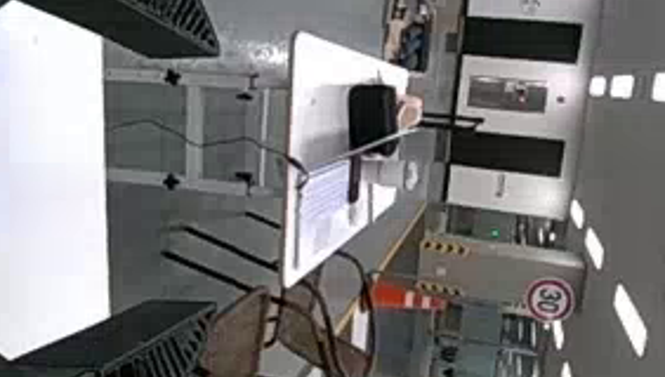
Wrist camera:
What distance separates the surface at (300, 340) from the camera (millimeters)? 1980 mm.
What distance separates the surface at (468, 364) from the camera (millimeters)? 9116 mm.
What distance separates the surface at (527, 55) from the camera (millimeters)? 7902 mm.
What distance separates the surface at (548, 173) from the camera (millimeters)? 8174 mm.
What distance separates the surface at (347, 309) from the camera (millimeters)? 4725 mm.
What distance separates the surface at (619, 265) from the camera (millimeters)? 5453 mm.
